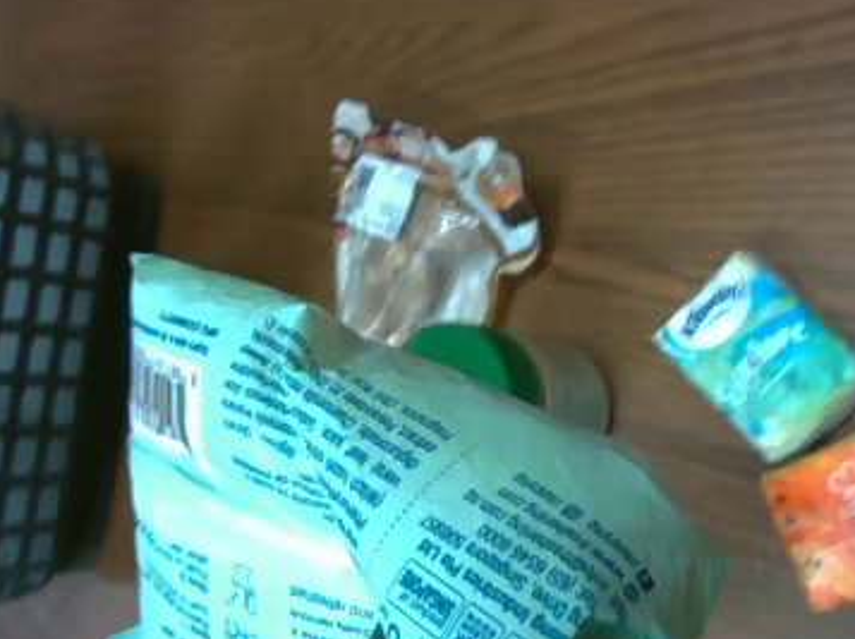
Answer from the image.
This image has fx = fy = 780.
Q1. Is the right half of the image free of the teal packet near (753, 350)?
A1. No

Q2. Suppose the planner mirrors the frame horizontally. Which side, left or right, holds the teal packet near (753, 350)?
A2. Left

